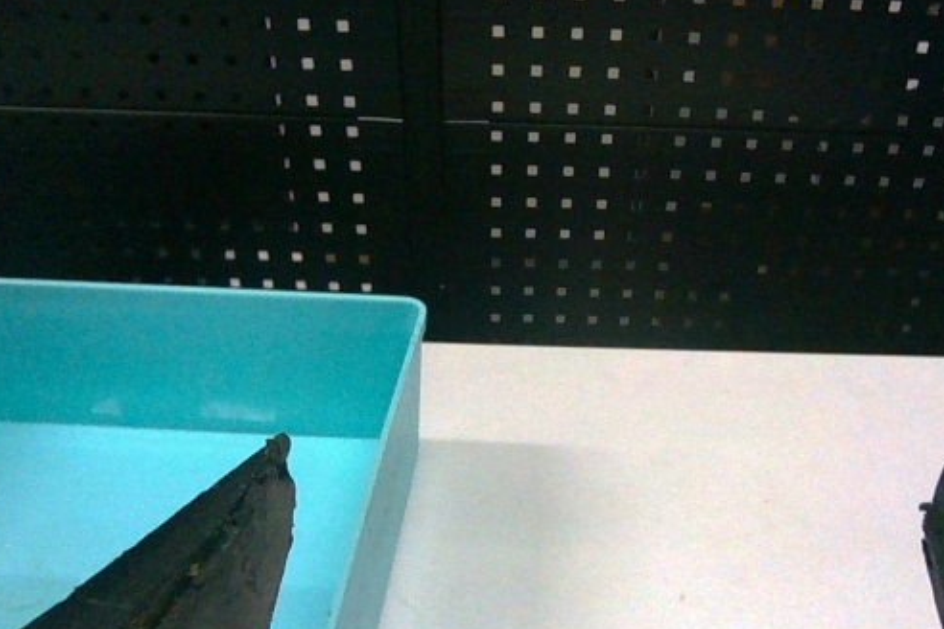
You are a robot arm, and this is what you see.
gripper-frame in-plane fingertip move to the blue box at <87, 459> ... 280mm to the left / 234mm down
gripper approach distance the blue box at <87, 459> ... 259mm
